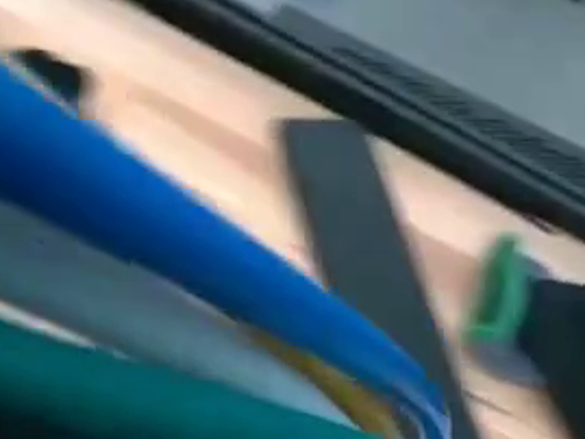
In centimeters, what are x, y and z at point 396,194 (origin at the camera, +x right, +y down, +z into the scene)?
(5.8, -1.4, 38.2)

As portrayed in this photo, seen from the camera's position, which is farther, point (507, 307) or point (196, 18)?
point (196, 18)

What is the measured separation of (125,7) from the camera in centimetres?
41.5

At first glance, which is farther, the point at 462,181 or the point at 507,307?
the point at 462,181

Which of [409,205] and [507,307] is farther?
[409,205]

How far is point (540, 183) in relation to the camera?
401 mm

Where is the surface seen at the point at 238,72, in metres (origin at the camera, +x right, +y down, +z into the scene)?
(-0.028, -0.082, 0.407)

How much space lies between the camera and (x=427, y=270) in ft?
1.176

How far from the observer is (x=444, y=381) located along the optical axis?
12.54 inches

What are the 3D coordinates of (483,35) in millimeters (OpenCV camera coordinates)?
(534, -513, 1895)

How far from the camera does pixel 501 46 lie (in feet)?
6.206

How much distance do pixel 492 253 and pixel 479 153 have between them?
6.6 cm

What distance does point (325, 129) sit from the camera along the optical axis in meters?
0.387

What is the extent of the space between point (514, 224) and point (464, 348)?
94 millimetres

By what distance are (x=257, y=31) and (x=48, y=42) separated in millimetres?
106

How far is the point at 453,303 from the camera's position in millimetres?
351

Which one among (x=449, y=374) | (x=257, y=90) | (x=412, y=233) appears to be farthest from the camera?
(x=257, y=90)

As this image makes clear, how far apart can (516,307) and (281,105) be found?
0.560ft

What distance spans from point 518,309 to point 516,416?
2.01 inches

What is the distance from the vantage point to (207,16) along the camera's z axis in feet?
1.334

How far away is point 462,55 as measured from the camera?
5.975 feet

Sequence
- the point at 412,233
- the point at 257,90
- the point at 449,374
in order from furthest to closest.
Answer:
the point at 257,90 > the point at 412,233 > the point at 449,374
